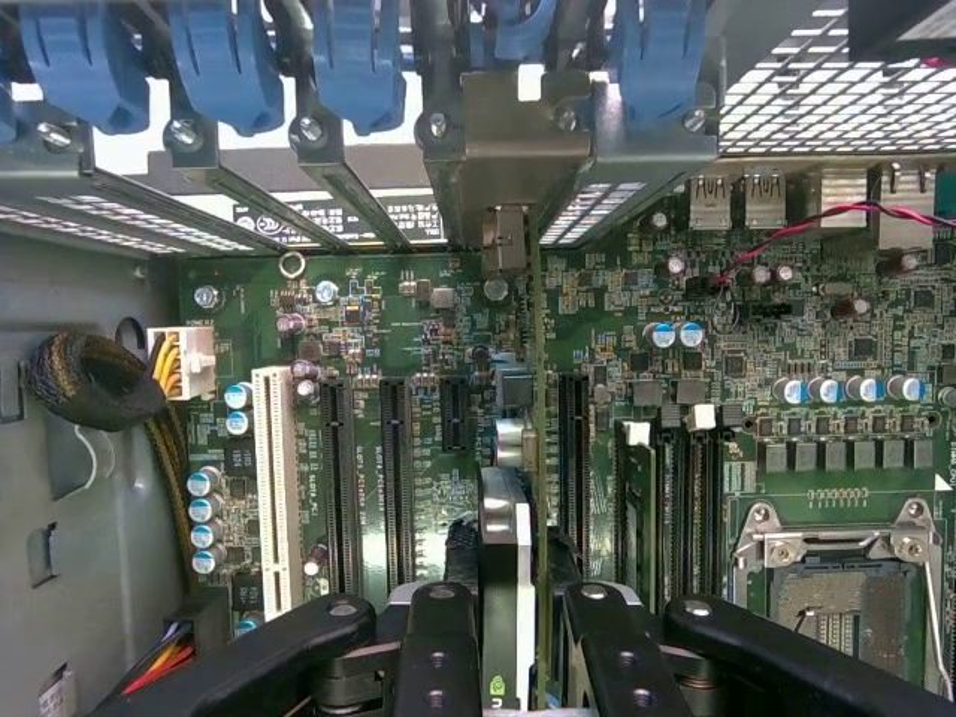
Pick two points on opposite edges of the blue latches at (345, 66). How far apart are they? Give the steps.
Real span ≈ 1.2 cm
Edge pixels: (316, 69), (400, 63)
Apparent span = sqrt((400 - 316)^2 + (69 - 63)^2) = 84 px
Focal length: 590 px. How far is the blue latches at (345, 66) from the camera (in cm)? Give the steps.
Depth = focal length * real span / apparent span = 590 * 1.2 / 84 = 8.4 cm
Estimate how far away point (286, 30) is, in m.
0.084
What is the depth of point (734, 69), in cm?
10.7
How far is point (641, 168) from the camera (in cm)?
9.8
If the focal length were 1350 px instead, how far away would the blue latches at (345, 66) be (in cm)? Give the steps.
Depth = focal length * real span / apparent span = 1350 * 1.2 / 84 = 19.3 cm
